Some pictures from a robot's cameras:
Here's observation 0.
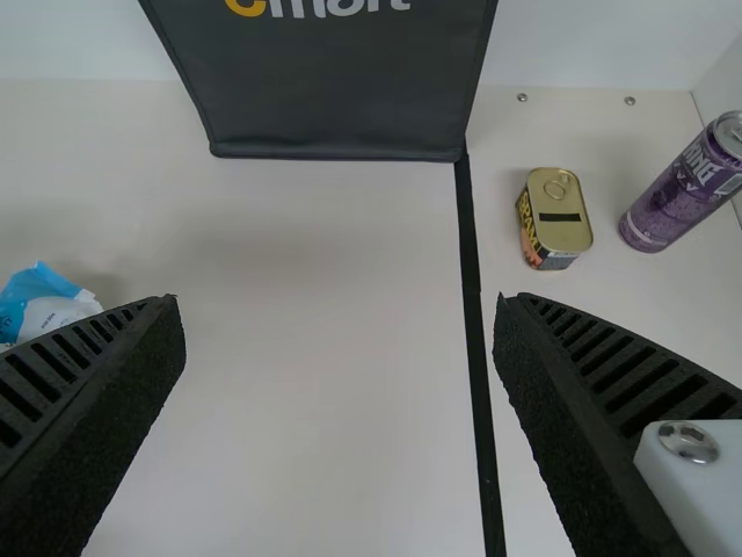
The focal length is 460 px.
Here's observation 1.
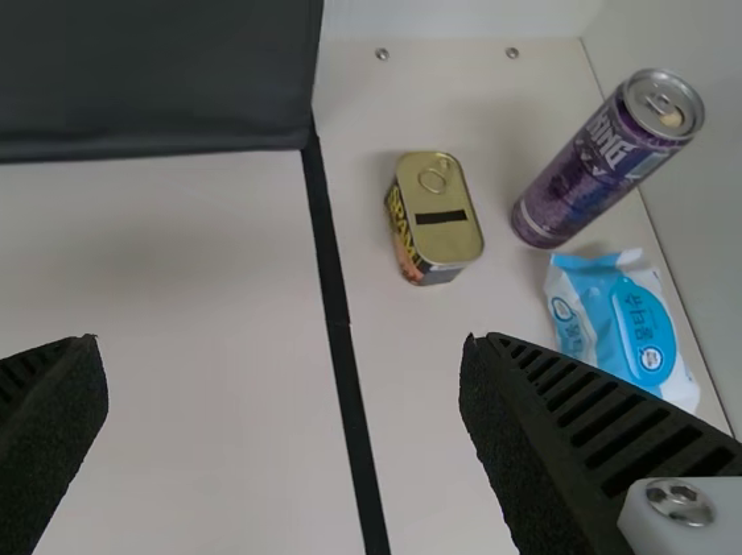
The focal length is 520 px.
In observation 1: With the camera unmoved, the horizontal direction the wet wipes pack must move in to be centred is left.
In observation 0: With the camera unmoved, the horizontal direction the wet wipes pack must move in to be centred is right.
